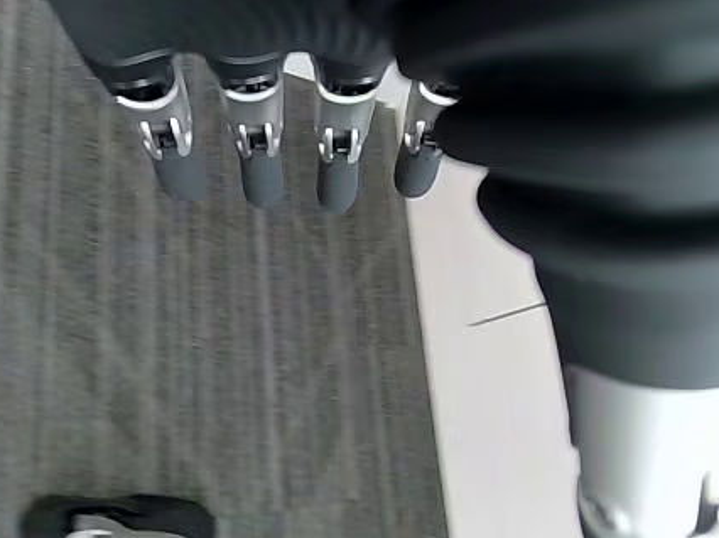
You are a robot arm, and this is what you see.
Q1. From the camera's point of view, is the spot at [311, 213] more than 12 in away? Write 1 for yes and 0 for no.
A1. 1

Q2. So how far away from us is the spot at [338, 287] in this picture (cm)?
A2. Around 72.3 cm

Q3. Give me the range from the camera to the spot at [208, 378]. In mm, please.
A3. Around 594 mm

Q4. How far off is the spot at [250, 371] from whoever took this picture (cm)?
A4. Around 62.3 cm

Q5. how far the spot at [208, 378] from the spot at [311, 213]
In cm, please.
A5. Around 27.4 cm

